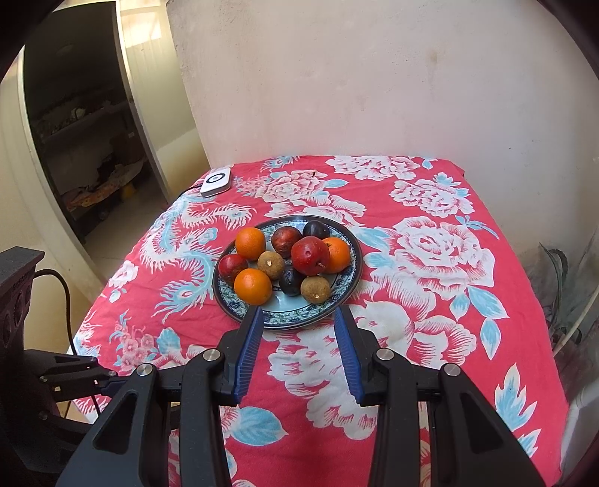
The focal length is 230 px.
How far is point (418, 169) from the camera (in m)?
0.369
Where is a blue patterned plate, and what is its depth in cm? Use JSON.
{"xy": [285, 311], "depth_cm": 19.3}
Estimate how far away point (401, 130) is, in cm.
37.5
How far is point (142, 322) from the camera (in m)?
0.207
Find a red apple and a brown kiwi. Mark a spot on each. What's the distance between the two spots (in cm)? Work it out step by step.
Red apple: at (310, 256), depth ≈ 17.7 cm
Brown kiwi: at (315, 288), depth ≈ 18.3 cm
Gap in the image plane ≈ 2.6 cm
Depth gap = 18.3 - 17.7 = 0.6 cm
Total distance = √(gap in the image plane² + depth gap²) = √(2.6² + 0.6²) = 2.7 cm
